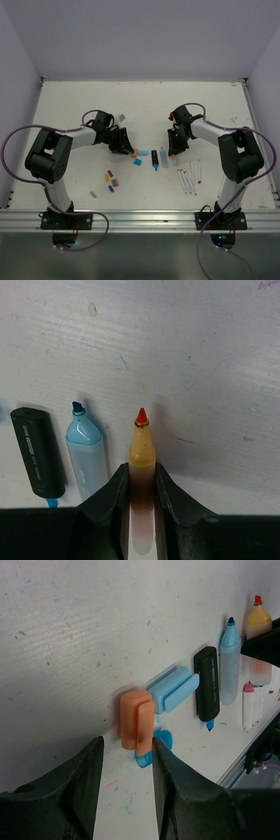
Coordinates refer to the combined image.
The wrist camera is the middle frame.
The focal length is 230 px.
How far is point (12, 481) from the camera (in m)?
0.211
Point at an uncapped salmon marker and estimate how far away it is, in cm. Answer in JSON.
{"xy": [142, 449], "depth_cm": 11.5}
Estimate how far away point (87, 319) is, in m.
0.106
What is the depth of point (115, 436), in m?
0.144
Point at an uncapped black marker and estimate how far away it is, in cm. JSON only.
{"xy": [39, 452], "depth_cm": 15.3}
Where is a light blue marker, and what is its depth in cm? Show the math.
Location: (85, 452)
Opposite edges: (69, 453), (103, 444)
Size in pixels = sqrt((103 - 69)^2 + (453 - 444)^2) = 35 px
Real size ≈ 2.3 cm
Distance = focal length * real size / size in pixels = 230 * 2.3 / 35 = 15.1 cm
